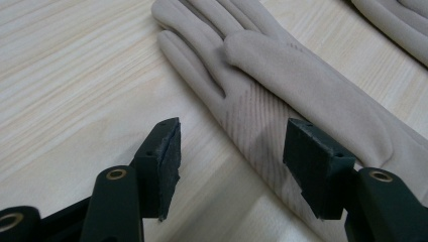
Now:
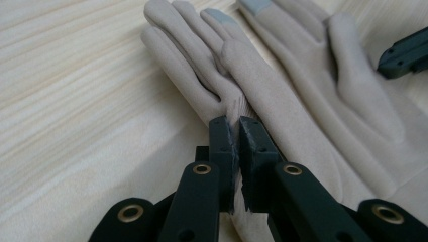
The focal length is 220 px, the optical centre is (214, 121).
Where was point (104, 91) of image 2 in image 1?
[118, 49]
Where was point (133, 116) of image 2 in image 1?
[146, 72]
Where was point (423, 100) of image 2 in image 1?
out of view
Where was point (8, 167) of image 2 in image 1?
[33, 116]
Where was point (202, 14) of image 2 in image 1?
out of view
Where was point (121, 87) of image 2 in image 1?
[134, 46]
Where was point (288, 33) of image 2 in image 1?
out of view
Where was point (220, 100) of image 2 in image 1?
moved
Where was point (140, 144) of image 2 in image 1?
[153, 97]
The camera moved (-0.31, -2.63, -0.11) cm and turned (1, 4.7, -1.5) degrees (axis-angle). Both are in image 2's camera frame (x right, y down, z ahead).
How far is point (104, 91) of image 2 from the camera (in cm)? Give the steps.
Match in image 1: (118, 49)
Lens distortion: small
Without the rotation = (118, 49) rotated by (-1, -4.7, 1.5) degrees = (98, 48)
Parallax in y = 48 - 91 = -43 px
Pixels from centre = 48 - 121 = -73 px
Depth = (focal length × move down - pixels from centre × move ahead) / parallax = (220 × (-2.63) - (-73) × (-0.11)) / (-43) = (-578.6 - 8.03) / (-43) = -586.63 / (-43) = 13.6 cm
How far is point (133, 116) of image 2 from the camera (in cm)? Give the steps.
Match in image 1: (146, 72)
Lens distortion: small
Without the rotation = (146, 72) rotated by (-1, -4.7, 1.5) degrees = (127, 73)
Parallax in y = 73 - 116 = -43 px
Pixels from centre = 73 - 121 = -48 px
Depth = (focal length × move down - pixels from centre × move ahead) / parallax = (220 × (-2.63) - (-48) × (-0.11)) / (-43) = (-578.6 - 5.28) / (-43) = -583.88 / (-43) = 13.6 cm
